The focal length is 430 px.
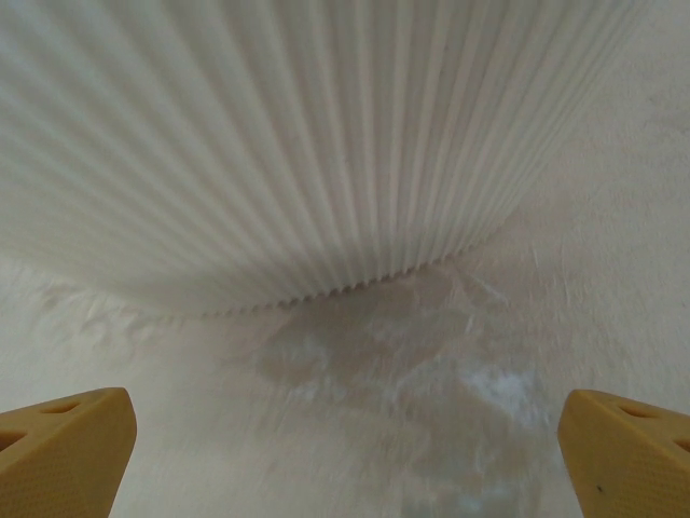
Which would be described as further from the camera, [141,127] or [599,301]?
[599,301]

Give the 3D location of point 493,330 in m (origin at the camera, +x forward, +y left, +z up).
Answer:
(0.158, -0.056, -0.028)

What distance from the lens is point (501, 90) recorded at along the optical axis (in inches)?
3.28

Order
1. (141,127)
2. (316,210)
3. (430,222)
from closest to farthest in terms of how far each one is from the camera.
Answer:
(141,127), (316,210), (430,222)

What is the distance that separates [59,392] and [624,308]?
0.220 metres

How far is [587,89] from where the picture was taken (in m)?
0.094

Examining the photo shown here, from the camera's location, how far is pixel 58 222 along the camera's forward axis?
0.324ft

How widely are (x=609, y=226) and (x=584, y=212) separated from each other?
1.1 centimetres

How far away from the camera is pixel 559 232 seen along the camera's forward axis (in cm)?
17.0

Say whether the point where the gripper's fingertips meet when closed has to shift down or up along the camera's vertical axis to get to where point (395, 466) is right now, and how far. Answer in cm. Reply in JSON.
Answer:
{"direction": "down", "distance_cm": 3.8}

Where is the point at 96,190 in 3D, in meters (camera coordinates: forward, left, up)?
(0.089, 0.052, 0.014)

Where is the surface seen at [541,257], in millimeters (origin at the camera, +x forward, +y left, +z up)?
(167, -79, 0)

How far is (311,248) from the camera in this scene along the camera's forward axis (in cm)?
12.7

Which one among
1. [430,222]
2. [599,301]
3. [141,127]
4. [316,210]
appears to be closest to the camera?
[141,127]

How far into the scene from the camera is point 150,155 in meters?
0.081

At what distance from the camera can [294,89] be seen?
72 millimetres

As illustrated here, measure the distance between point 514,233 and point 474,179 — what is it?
68 millimetres

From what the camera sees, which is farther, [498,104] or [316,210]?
[316,210]

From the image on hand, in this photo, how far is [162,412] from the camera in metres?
0.159

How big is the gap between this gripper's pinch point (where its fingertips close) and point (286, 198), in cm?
5.0

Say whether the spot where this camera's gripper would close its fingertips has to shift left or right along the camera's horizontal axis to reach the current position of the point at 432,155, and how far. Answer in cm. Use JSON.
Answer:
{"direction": "right", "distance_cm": 2.0}

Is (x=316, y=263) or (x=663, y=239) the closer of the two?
(x=316, y=263)

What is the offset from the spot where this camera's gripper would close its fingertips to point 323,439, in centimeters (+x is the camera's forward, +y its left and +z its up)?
(5.6, 0.7, -3.1)

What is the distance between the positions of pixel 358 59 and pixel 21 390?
0.187m

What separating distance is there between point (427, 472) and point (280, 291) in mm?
80

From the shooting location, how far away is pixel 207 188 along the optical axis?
92 millimetres
